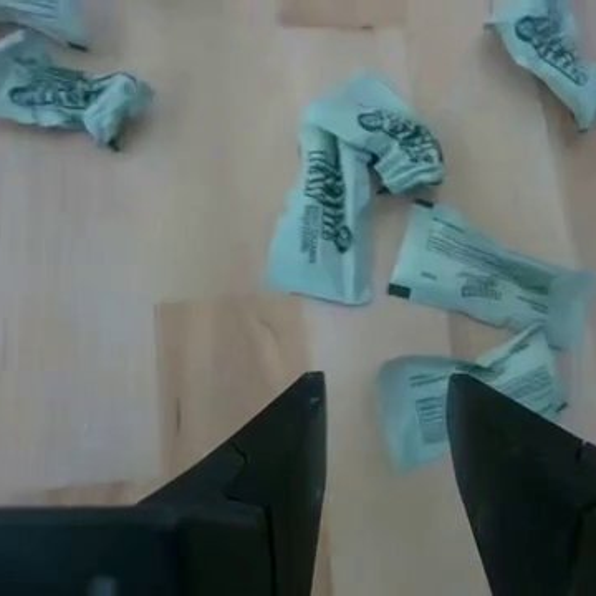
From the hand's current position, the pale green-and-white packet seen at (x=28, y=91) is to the left.
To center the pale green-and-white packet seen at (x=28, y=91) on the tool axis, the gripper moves 103 mm left and 60 mm up.
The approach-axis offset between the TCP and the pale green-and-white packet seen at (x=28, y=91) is 72 mm.
